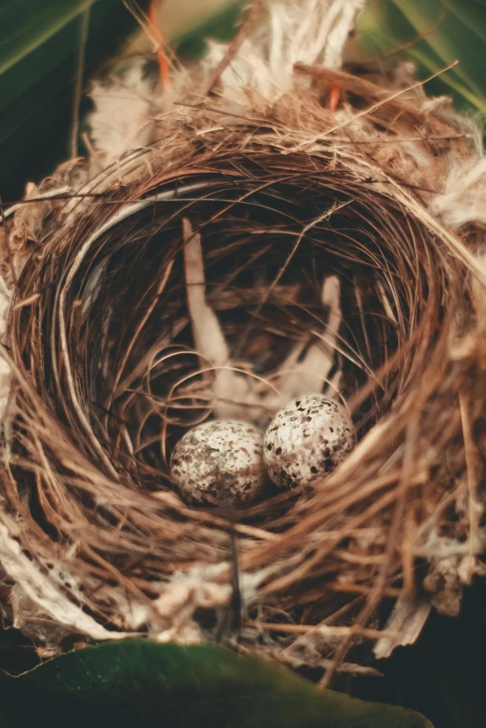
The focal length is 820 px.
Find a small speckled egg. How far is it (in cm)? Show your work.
Location: (307, 441)
Endpoints: (273, 481), (340, 404)
Size in pixels = sqrt((340 - 273)^2 + (481 - 404)^2) = 102 px
Physical size: about 1.7 cm
Depth = focal length * physical size / size in pixels = 820 * 1.7 / 102 = 13.7 cm
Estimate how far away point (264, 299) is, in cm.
15.8
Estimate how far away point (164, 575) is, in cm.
12.2
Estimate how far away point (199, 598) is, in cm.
11.5
